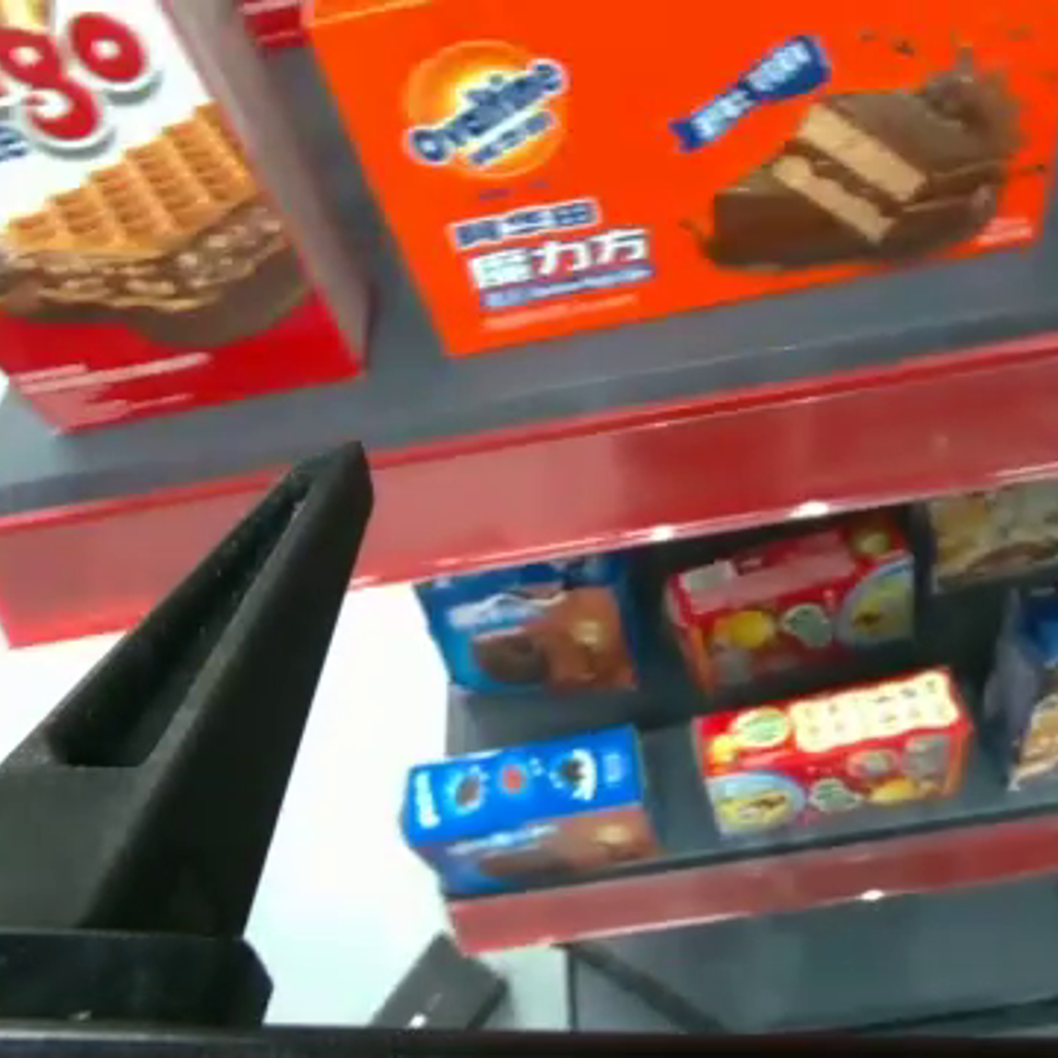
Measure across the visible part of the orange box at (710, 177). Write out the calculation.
Actual size ≈ 16.8 cm
Endpoints: (368, 177), (1053, 177)
Size in pixels = 1053 - 368 = 685 px
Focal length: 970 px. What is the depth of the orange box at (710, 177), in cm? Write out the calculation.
Distance from the camera = focal length × actual size / size in pixels = 970 × 16.8 / 685 = 23.8 cm
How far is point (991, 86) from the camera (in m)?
0.219
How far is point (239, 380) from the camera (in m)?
0.255
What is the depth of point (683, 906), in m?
0.578
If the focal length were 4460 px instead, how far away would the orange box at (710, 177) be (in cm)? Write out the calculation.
Distance from the camera = focal length × actual size / size in pixels = 4460 × 16.8 / 685 = 109.4 cm
